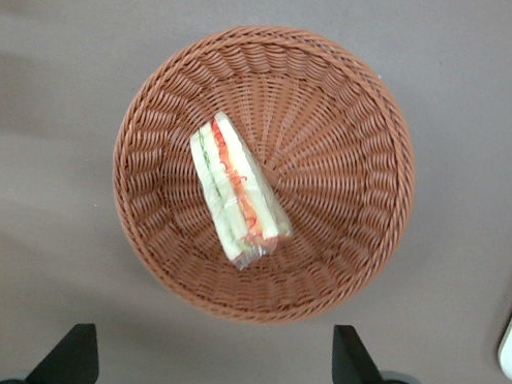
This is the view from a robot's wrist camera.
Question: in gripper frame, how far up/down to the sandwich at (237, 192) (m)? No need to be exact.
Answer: 0.03 m up.

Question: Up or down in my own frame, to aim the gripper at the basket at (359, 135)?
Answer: Up.

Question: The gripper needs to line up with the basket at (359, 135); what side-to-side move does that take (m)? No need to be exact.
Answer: 0.13 m right.

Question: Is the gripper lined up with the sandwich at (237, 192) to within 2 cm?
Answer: No.

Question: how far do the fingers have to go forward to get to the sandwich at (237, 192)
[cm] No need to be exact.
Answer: 19 cm.

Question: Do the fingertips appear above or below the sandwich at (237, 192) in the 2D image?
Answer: Below.

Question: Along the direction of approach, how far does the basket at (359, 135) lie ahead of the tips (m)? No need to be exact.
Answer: 0.26 m.

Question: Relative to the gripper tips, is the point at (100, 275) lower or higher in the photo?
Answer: Higher.

